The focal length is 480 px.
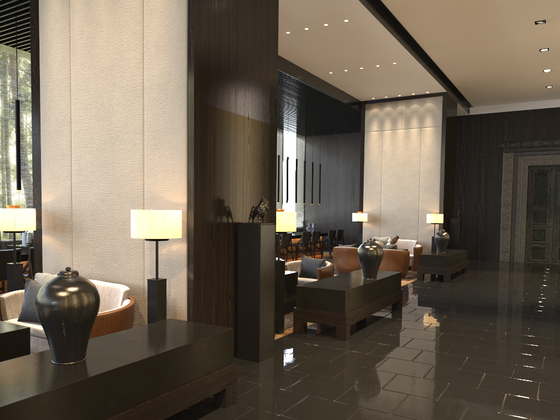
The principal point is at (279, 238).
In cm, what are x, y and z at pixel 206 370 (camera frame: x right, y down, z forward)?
(-46, 83, 306)

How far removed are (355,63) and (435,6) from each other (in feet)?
7.47

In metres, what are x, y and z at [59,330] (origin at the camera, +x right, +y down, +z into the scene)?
(-1.10, 0.46, 2.42)

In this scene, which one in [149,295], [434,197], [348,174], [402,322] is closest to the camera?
[149,295]

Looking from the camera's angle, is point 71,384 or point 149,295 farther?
point 149,295

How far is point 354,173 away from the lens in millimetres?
15796

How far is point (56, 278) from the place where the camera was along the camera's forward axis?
2.48 meters

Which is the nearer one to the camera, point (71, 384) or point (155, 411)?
point (71, 384)

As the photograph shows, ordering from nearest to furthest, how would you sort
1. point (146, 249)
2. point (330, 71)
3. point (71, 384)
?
point (71, 384) < point (146, 249) < point (330, 71)

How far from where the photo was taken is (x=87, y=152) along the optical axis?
4.47 meters

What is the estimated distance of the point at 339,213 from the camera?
16123 mm

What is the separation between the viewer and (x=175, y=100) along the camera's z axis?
3.90 metres

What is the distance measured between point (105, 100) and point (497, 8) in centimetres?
603

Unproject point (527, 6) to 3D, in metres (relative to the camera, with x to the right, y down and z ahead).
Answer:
(3.65, -3.43, 7.14)

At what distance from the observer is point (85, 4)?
441 cm

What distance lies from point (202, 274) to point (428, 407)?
77.2 inches

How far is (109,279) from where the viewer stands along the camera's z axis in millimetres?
4395

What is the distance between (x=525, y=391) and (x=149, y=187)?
11.0 feet

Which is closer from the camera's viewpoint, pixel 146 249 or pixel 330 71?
pixel 146 249

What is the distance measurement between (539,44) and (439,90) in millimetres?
2689

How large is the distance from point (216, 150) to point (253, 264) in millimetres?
1019

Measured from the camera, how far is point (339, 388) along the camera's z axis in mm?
3617

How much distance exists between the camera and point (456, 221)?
11834mm
